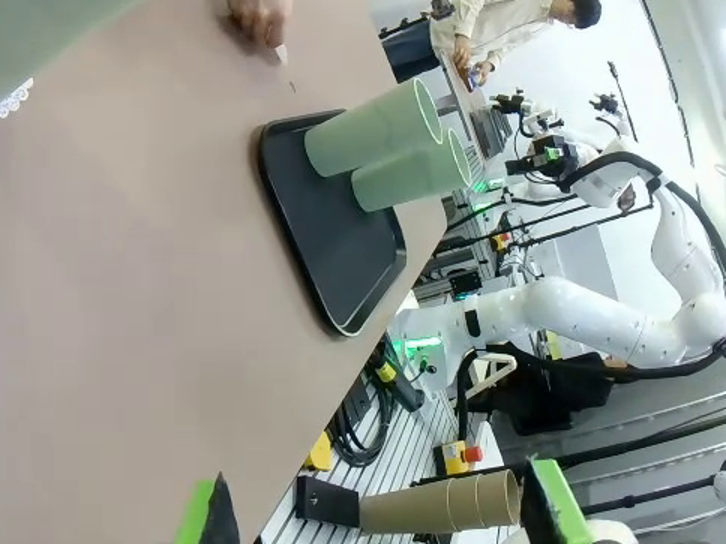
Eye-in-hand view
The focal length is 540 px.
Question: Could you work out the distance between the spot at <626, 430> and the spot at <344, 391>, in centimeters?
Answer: 393.6cm.

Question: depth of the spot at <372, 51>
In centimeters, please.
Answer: 108.8cm.

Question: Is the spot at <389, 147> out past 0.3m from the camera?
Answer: Yes.

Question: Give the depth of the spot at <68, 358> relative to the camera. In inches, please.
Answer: 11.6in.

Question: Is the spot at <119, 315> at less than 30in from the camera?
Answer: Yes.

